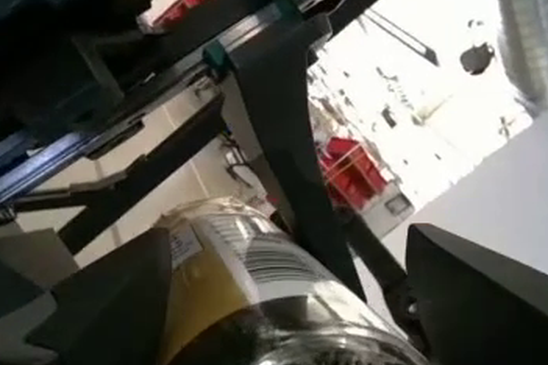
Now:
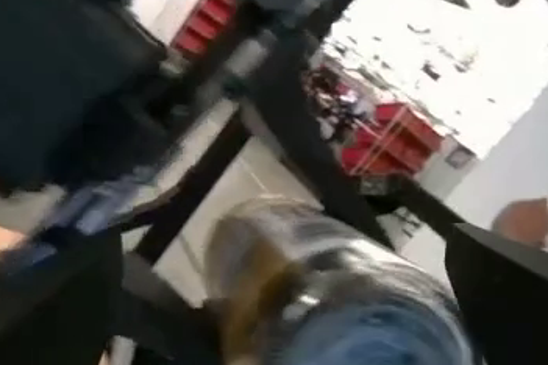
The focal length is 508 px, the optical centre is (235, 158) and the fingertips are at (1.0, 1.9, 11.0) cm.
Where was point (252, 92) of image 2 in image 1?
[239, 73]
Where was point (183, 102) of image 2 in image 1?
[155, 70]
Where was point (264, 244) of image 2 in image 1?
[217, 264]
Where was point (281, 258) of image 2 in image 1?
[236, 294]
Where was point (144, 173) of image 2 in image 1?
[89, 142]
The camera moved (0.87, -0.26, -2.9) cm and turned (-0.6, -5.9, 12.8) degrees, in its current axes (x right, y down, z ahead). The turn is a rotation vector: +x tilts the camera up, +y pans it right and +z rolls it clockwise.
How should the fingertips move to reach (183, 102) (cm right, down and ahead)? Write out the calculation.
Same point in image 1: (155, 70)
Lens distortion: small
Corrected for the turn = (155, 70) rotated by (0.6, 5.9, -12.8) degrees = (190, 80)
Parallax in y = 80 - 102 = -22 px
Pixels from centre = 80 - 158 = -78 px
Depth = (focal length * move down - pixels from centre * move ahead) / parallax = (508 * (-0.26) - (-78) * (-2.9)) / (-22) = (-132.08 - 226.2) / (-22) = -358.28 / (-22) = 16.3 cm
Right of the camera = (x - centre x) * depth / focal length = (183 - 235) * 16.3 / 508 = -1.7 cm
Down from the camera = (y - centre y) * depth / focal length = (102 - 158) * 16.3 / 508 = -1.8 cm
From the fingertips = (right, down, depth) - fingertips = (-1.7, -1.8, 16.3) - (1.0, 1.9, 11.0) = (-2.7, -3.7, 5.3) cm
Would closing now pinch that exact spot? no
